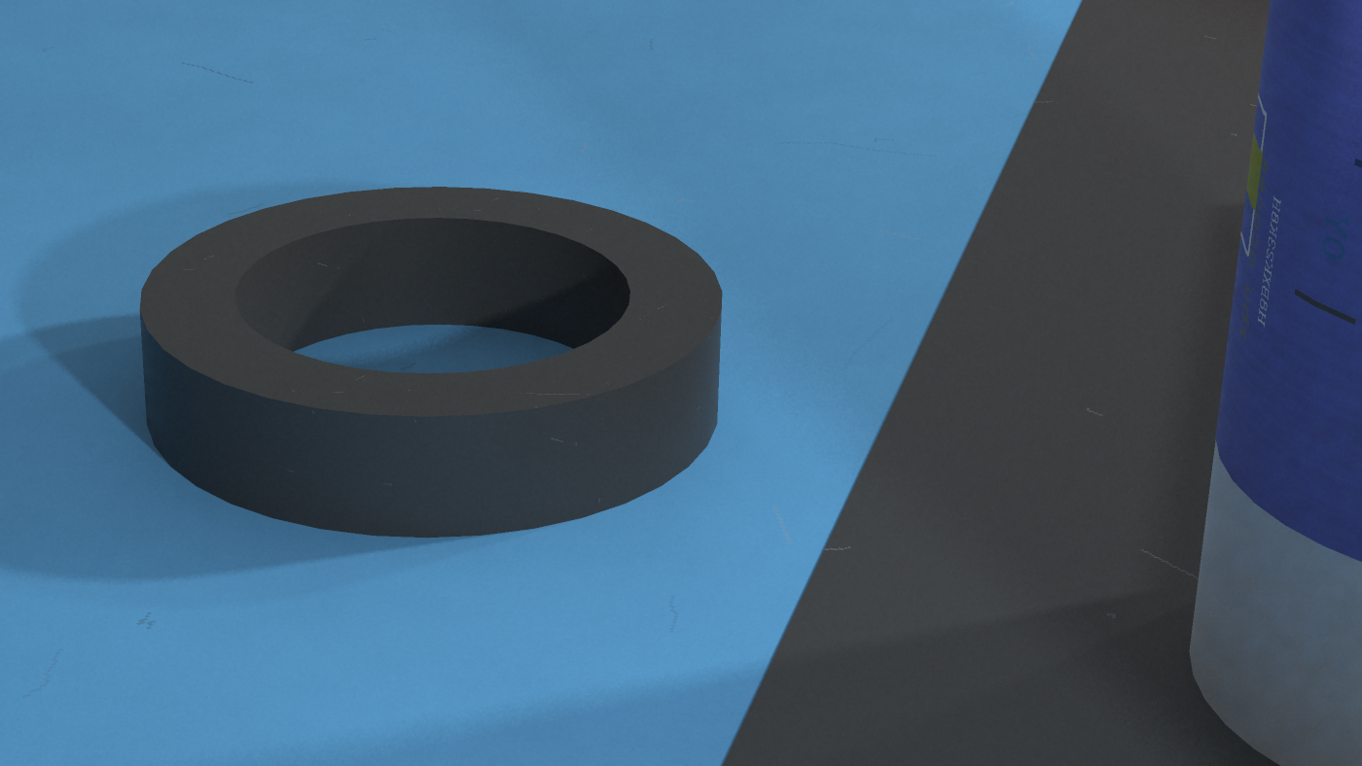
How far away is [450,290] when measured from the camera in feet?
1.851

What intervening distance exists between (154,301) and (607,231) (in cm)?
9.5

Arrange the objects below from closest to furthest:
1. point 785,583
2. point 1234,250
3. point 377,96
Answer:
1. point 785,583
2. point 1234,250
3. point 377,96

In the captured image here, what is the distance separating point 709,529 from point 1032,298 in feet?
0.427

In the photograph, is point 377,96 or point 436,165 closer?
point 436,165

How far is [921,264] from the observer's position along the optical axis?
0.605 m

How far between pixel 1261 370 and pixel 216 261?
21.9 cm

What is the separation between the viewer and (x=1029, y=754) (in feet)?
1.390

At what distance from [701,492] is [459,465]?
0.050 m

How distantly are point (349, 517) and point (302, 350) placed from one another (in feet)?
0.262

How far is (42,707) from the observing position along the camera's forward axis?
0.429 meters

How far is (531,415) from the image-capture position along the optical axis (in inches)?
18.79

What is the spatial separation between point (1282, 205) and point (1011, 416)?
0.141 metres

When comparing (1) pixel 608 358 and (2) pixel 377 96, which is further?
(2) pixel 377 96

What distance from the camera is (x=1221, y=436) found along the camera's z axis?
16.91 inches

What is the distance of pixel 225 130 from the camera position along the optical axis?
67.1 centimetres

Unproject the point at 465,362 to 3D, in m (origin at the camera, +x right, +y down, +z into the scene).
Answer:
(-0.044, -0.004, 0.551)

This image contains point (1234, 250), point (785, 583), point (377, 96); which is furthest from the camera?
point (377, 96)

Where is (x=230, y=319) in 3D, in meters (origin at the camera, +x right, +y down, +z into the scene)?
(-0.085, -0.012, 0.508)

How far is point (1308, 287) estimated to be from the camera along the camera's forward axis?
395mm

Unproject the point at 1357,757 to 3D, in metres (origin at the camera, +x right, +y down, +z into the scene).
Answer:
(0.103, 0.057, 0.412)

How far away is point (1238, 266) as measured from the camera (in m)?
0.422
